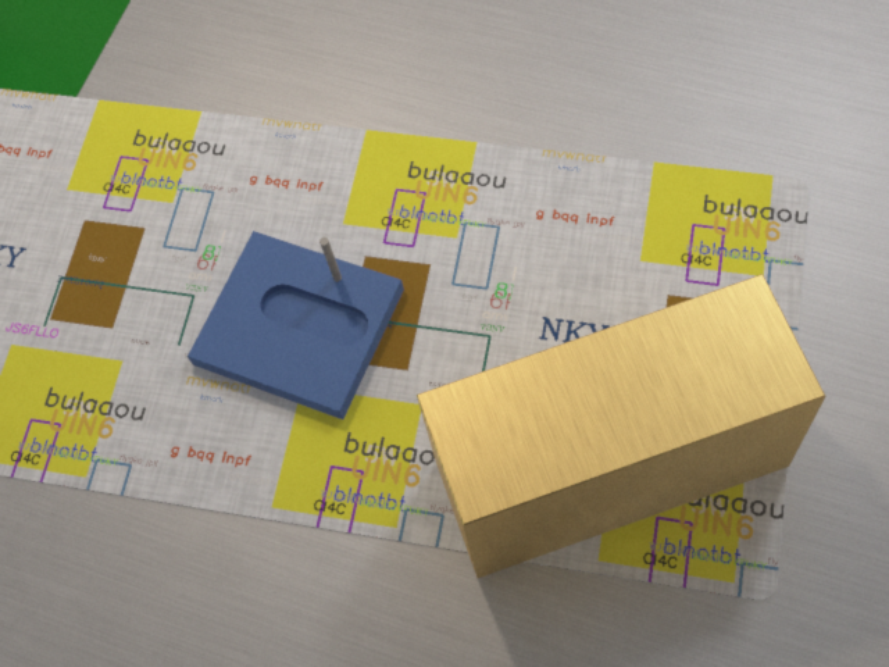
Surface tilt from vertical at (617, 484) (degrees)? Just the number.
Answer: 0
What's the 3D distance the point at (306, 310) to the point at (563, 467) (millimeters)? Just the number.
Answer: 243
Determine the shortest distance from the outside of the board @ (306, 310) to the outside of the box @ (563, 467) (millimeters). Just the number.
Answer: 66
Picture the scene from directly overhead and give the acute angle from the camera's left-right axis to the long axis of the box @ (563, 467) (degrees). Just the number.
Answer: 19
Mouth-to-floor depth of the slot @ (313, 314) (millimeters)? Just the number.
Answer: 7
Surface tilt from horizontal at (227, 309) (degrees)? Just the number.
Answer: 0
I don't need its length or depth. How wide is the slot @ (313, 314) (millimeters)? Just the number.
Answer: 27
